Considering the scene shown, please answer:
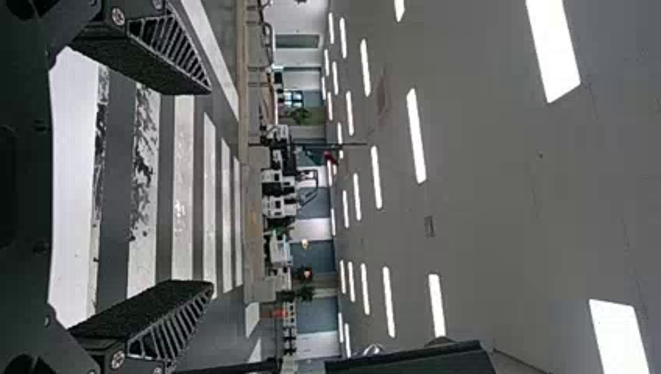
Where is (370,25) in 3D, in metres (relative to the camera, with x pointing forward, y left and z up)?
(6.770, -0.690, 3.213)

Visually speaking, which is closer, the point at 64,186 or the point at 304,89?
the point at 64,186

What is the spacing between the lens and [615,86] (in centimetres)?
167.1

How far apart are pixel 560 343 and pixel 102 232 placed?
9.353ft

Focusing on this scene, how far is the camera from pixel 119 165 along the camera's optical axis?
81.88 inches

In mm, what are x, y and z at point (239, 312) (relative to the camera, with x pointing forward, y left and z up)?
(5594, 1600, -2108)

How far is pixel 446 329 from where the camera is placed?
12.618 feet

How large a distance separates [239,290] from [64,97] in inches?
222.53

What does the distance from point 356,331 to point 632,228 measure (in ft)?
30.60

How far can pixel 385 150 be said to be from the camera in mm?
6109

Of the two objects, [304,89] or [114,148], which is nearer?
[114,148]

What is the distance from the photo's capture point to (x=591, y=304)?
1886mm

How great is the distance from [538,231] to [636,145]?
87.5 centimetres

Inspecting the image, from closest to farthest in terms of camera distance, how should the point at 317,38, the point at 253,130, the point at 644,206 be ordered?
the point at 644,206 < the point at 253,130 < the point at 317,38

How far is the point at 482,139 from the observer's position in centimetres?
294.1

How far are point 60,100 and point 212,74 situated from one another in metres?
4.54

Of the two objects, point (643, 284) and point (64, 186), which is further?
point (643, 284)

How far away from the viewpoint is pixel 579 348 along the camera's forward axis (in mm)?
1994

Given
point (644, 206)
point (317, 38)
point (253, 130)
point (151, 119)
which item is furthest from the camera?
point (317, 38)

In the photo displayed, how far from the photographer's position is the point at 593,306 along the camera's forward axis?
73.92 inches

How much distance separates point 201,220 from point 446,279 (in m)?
2.83

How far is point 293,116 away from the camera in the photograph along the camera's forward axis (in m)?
12.85

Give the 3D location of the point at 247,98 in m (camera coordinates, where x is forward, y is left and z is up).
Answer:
(6.860, 1.800, 1.759)
